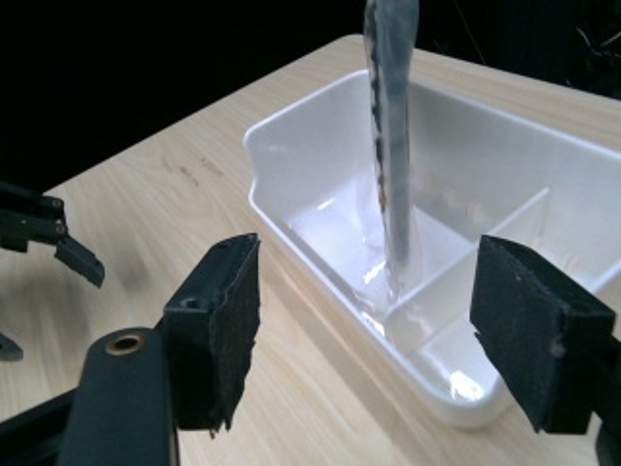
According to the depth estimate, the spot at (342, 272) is 31.0 centimetres from the camera.
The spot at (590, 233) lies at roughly 23.4 centimetres from the camera.
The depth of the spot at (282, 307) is 30.4 centimetres.
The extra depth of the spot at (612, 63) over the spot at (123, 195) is 86.6 centimetres.
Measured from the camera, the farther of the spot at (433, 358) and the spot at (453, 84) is the spot at (453, 84).
